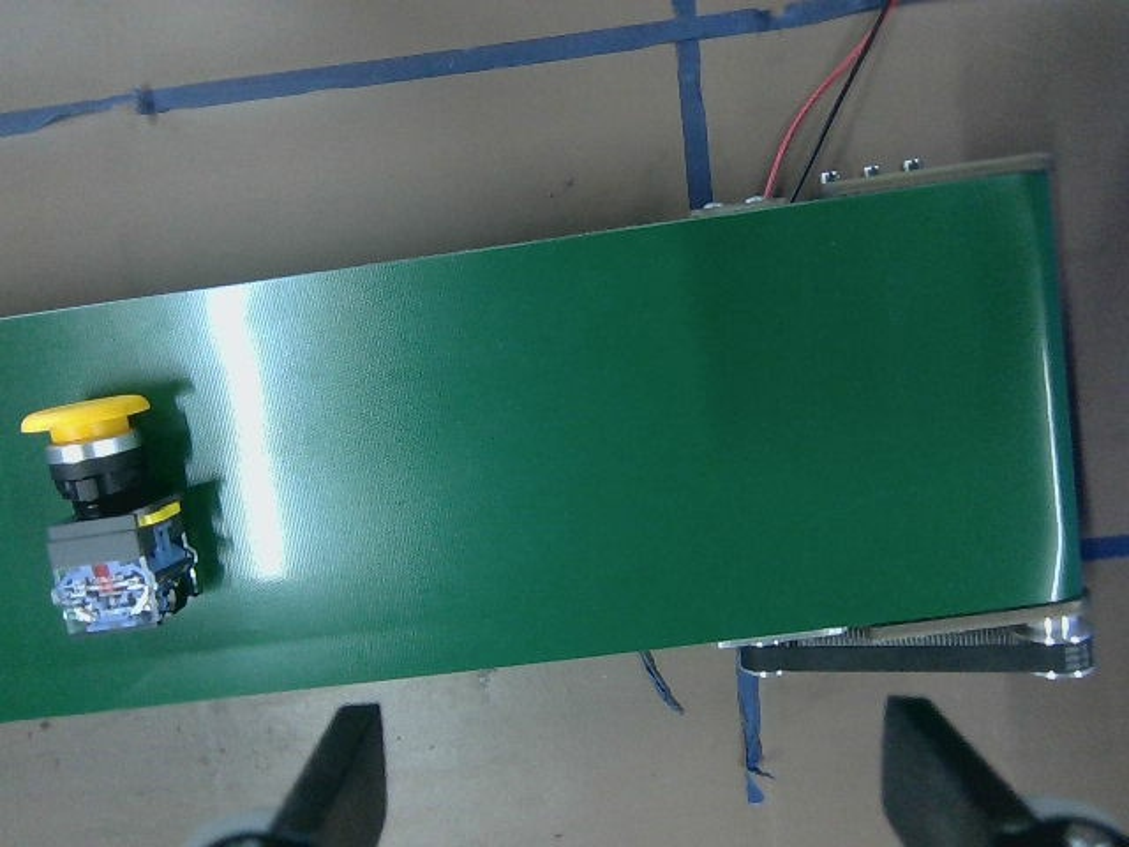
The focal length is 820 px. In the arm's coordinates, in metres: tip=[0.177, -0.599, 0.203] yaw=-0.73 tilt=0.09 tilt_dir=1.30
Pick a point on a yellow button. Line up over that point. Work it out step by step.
Yellow button: at (92, 419)
Going straight down, the gripper lands at: (618, 572)
Gap right in the image: about -0.182 m
Gap up in the image: about 0.059 m
Image right, in the arm's axes = (cos(yaw), sin(yaw)) = (cos(-0.73), sin(-0.73)) = (0.745, -0.667)
Image up, in the arm's axes = (-sin(yaw), cos(yaw)) = (0.667, 0.745)
Move = gap right * image right + gap up * image up = -0.182 * (0.745, -0.667) + 0.059 * (0.667, 0.745) = (-0.096, 0.165) m
New position = tip + move = (0.177, -0.599) + (-0.096, 0.165) = (0.081, -0.434) m
Length of the move = sqrt((-0.096)^2 + 0.165^2) = 0.191 m
Lined up before moving (within 0.02 m)? 0.191 >= 0.02, so no
